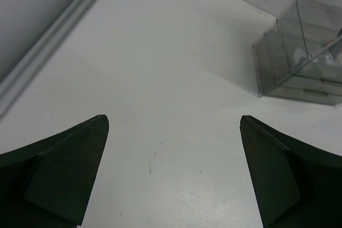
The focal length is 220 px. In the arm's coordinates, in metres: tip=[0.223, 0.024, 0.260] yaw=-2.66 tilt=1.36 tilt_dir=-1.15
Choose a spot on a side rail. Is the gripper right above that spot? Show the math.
Side rail: pixel (56, 29)
Spot straight below the gripper: (136, 173)
Gap right in the image ~ -0.197 m
Gap up in the image ~ 0.284 m
Image right, in the arm's axes = (cos(yaw), sin(yaw)) = (cos(-2.66), sin(-2.66)) = (-0.886, -0.463)
Image up, in the arm's axes = (-sin(yaw), cos(yaw)) = (0.463, -0.886)
Move = gap right * image right + gap up * image up = -0.197 * (-0.886, -0.463) + 0.284 * (0.463, -0.886) = (0.306, -0.160) m
New position = tip + move = (0.223, 0.024) + (0.306, -0.160) = (0.529, -0.136) m
Length of the move = sqrt(0.306**2 + (-0.160)**2) = 0.345 m
Lined up (within 0.02 m)? 0.345 >= 0.02, so no
